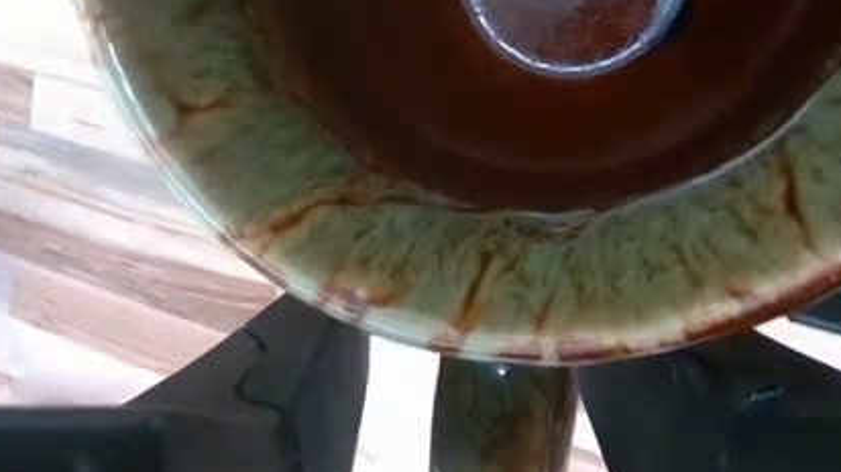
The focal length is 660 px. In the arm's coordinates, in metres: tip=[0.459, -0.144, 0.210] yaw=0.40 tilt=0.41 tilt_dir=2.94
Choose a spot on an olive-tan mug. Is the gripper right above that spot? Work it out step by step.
Olive-tan mug: at (359, 241)
Where the gripper would land: (580, 132)
Gap right in the picture ≈ 0.000 m
Gap up in the picture ≈ 0.015 m (measured in the arm's xy plane; from this camera angle, the point appears below the landing spot)
Picture right, in the arm's axes = (cos(yaw), sin(yaw)) = (cos(0.40), sin(0.40)) = (0.921, 0.389)
Picture up, in the arm's axes = (-sin(yaw), cos(yaw)) = (-0.389, 0.921)
Move = gap right * picture right + gap up * picture up = 0.000 * (0.921, 0.389) + 0.015 * (-0.389, 0.921) = (-0.006, 0.014) m
Target = tip + move = (0.459, -0.144) + (-0.006, 0.014) = (0.453, -0.130) m
Length of the move = sqrt((-0.006)^2 + 0.014^2) = 0.015 m
Lined up (within 0.02 m)? 0.015 < 0.02, so yes
